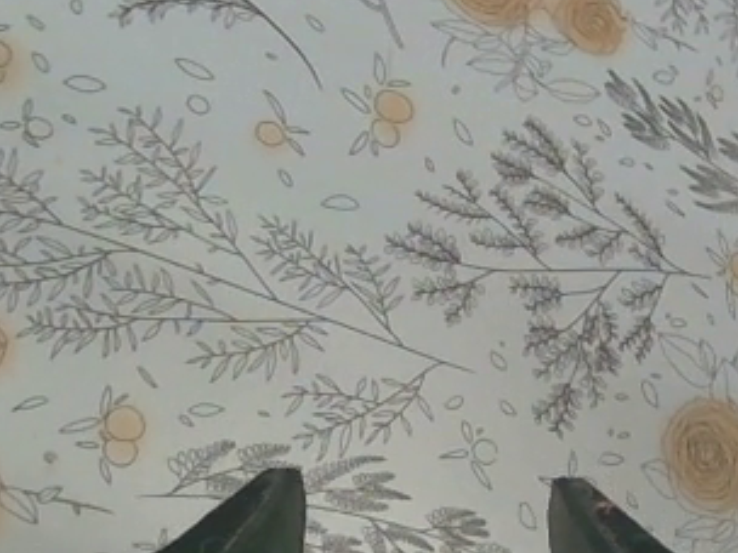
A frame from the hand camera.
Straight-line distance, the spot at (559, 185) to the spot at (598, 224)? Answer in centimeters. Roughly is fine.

2

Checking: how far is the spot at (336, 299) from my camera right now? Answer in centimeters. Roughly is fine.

29

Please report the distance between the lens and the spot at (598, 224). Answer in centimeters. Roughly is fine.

32

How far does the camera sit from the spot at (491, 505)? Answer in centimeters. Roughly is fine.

28

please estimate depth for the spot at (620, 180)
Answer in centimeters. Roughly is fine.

33

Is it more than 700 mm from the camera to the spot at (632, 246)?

no

